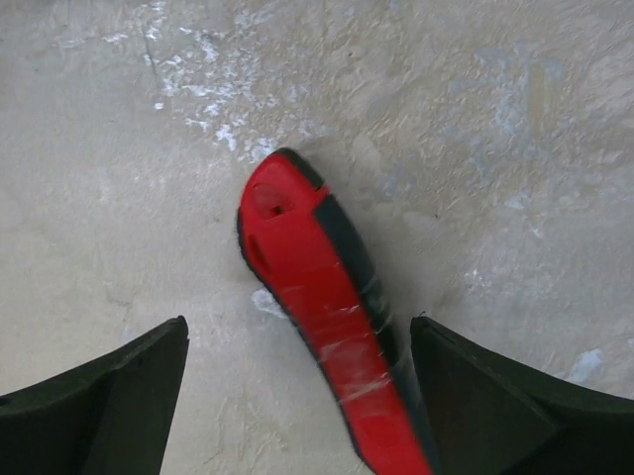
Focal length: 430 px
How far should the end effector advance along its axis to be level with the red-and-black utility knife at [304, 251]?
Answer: 0.4 inches
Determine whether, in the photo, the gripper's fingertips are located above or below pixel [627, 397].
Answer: above
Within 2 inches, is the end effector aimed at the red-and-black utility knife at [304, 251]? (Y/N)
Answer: Y
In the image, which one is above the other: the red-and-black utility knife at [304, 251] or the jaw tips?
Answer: the red-and-black utility knife at [304, 251]
